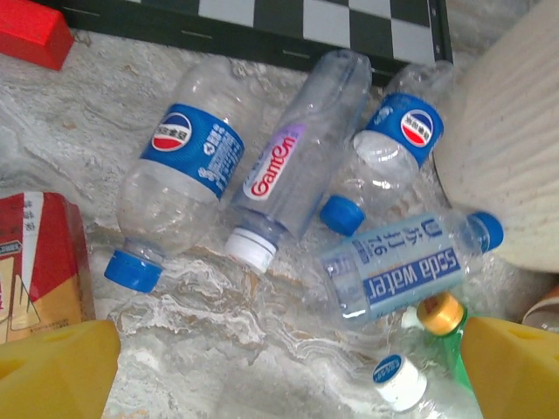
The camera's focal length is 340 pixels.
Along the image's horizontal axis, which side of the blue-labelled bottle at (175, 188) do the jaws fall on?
right
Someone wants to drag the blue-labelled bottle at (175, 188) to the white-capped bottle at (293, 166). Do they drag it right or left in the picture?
right
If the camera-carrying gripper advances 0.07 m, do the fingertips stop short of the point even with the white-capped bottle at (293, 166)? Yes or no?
yes
